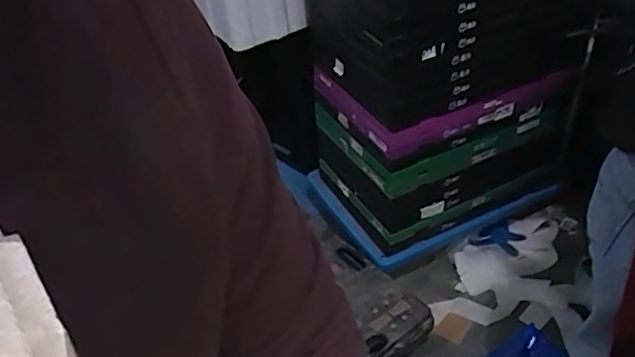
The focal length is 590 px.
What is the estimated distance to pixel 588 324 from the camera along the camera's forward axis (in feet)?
3.274

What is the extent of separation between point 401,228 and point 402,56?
526 millimetres

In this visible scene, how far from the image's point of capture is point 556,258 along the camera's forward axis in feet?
5.948

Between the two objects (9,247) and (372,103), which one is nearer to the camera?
(9,247)

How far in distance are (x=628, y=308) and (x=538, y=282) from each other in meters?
0.953

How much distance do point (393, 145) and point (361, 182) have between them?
0.227 meters

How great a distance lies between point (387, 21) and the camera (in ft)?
3.965

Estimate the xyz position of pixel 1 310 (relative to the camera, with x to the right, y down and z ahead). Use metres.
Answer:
(-0.079, 0.033, 0.148)

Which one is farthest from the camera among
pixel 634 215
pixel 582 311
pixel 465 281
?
pixel 465 281

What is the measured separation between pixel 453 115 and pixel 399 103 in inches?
6.24

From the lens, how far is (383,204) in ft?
5.325

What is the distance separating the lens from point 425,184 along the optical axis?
5.131 feet

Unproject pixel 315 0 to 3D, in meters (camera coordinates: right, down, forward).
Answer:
(-0.005, -0.456, 1.521)

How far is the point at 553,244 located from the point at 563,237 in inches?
2.99

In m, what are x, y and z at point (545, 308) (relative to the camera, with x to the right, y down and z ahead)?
(0.627, 0.357, 1.631)

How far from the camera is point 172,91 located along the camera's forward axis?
7.37 inches

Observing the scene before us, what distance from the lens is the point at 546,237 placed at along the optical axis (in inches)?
72.54

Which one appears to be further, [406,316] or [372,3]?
[406,316]

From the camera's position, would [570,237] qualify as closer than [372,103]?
No

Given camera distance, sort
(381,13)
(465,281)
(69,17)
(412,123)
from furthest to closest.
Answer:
(465,281) > (412,123) > (381,13) > (69,17)

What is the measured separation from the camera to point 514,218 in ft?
6.295

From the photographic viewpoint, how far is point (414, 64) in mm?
1317

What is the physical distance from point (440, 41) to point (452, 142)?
30.2cm
